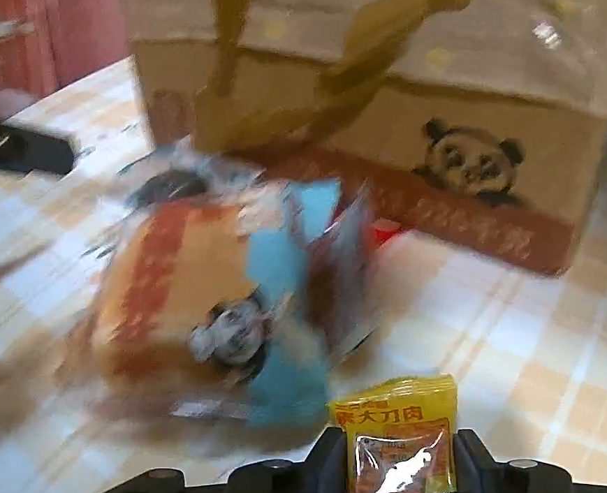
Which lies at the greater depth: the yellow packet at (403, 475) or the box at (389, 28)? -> The box.
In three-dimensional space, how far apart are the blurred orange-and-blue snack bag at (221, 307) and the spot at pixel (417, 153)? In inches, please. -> Roughly 5 inches.
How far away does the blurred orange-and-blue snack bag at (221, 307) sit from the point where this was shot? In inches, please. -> Roughly 7 inches.
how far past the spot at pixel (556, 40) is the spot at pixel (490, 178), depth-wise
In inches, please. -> Roughly 2 inches.
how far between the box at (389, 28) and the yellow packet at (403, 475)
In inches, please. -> Roughly 6 inches.
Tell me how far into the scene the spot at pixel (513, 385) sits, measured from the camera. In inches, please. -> Roughly 7 inches.
